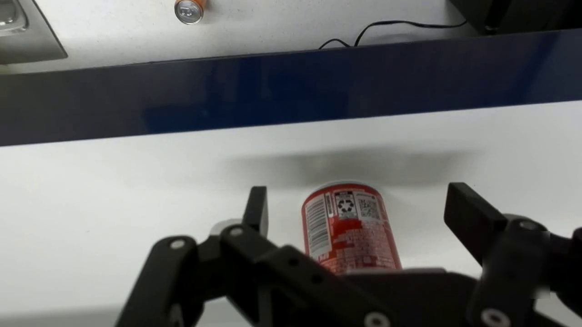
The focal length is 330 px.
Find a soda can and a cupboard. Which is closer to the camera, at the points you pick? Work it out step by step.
Soda can: pixel (350, 231), depth: about 19.0 cm
Cupboard: pixel (136, 191), depth: about 21.2 cm
Depths: 19.0 < 21.2
Answer: soda can
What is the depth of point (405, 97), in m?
0.19
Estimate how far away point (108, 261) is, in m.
0.27
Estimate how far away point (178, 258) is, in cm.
9.9
